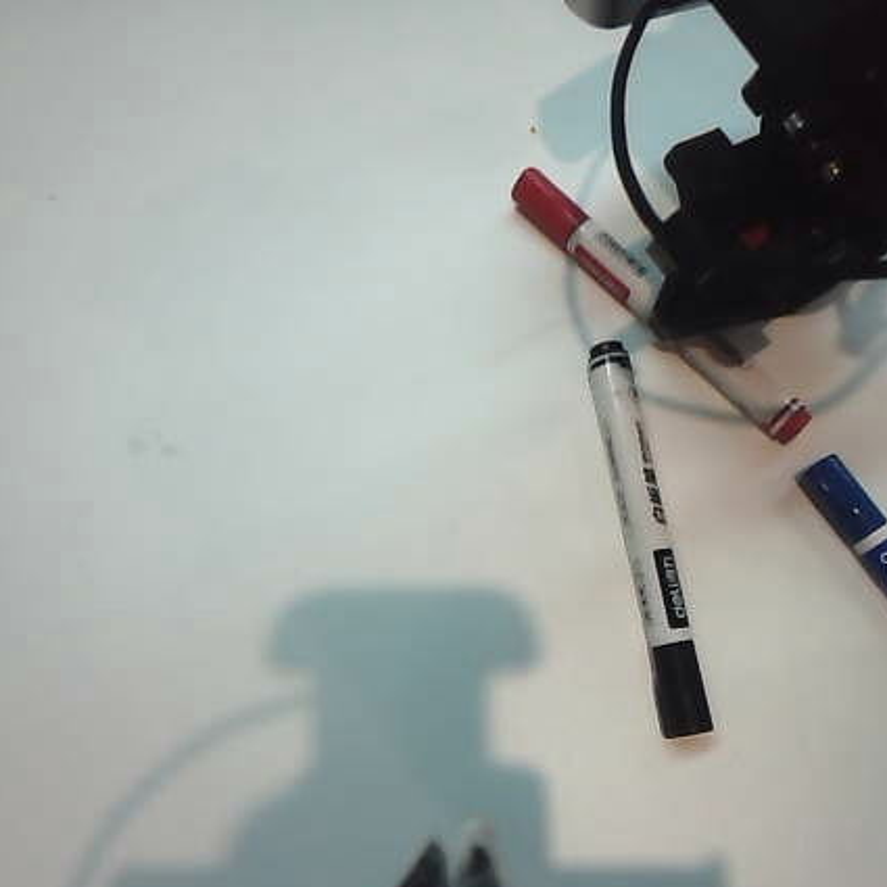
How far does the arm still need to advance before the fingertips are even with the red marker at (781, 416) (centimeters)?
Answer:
25.4 centimeters in the pointing direction.
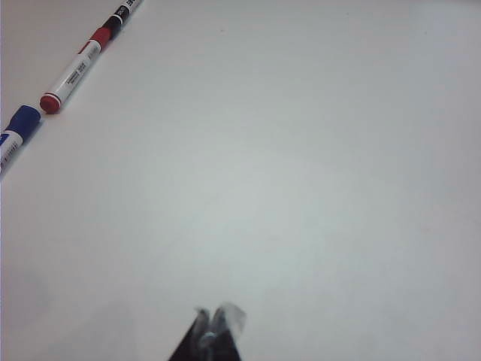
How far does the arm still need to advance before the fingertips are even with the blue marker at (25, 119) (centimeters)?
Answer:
19.1 centimeters in the pointing direction.
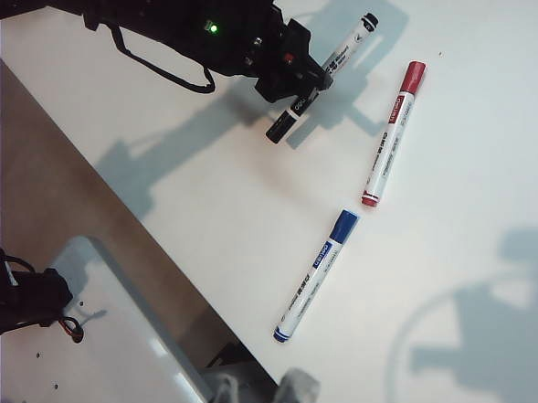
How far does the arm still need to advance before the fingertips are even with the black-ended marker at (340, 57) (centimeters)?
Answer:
34.0 centimeters in the pointing direction.
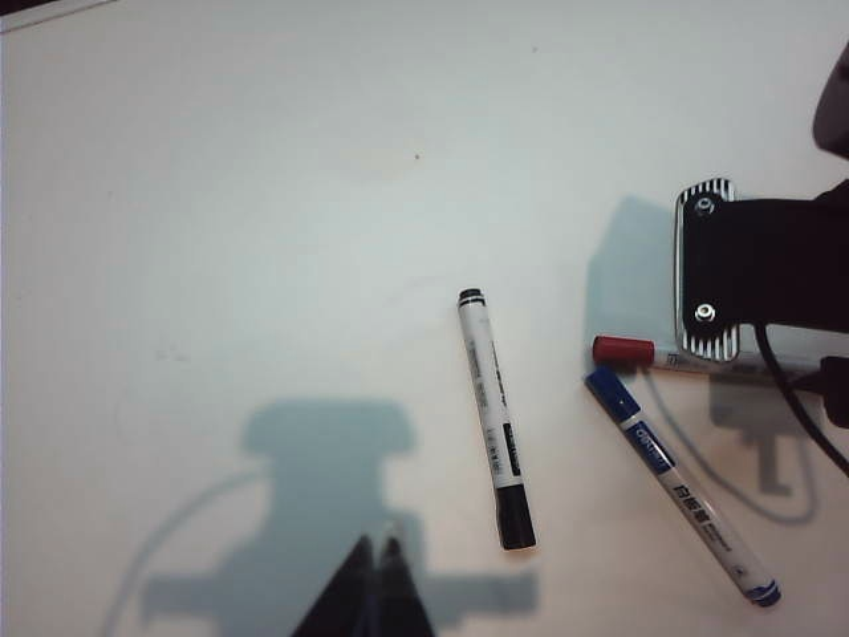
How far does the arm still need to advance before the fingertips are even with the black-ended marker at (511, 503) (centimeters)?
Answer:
16.6 centimeters in the pointing direction.
